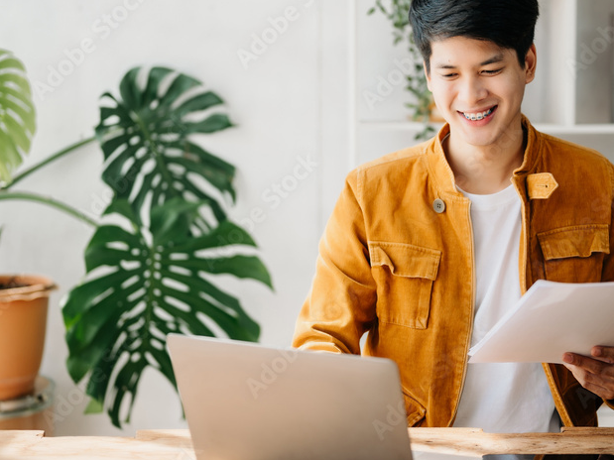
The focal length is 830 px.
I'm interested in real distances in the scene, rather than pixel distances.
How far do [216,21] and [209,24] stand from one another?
27 mm

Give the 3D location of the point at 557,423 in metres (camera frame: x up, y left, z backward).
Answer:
(-0.39, -0.50, -1.64)

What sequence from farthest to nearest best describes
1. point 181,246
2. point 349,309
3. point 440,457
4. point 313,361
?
point 181,246, point 349,309, point 440,457, point 313,361

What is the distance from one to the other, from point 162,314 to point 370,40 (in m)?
1.23

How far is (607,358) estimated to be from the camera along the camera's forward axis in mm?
1326

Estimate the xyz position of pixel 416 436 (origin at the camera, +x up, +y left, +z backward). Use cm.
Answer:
(-33, -17, -131)

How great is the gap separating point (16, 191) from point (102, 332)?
0.76 meters

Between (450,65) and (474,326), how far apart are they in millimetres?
513

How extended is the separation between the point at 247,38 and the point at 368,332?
4.99 feet

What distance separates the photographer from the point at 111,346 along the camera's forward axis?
2.48m

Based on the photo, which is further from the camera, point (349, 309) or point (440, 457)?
point (349, 309)

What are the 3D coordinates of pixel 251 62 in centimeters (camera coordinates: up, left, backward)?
(60, 20, -296)

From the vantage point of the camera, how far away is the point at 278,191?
301cm

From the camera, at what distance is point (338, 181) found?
9.88 feet

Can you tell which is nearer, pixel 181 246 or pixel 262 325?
pixel 181 246

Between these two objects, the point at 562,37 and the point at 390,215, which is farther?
the point at 562,37

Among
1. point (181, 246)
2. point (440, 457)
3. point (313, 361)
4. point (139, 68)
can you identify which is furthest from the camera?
point (139, 68)

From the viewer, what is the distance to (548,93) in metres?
2.84

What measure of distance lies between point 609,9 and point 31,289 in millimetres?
2162

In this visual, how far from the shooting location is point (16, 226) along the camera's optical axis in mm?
3005

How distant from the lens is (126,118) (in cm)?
287

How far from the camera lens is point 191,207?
245cm

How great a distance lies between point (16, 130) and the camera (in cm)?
267
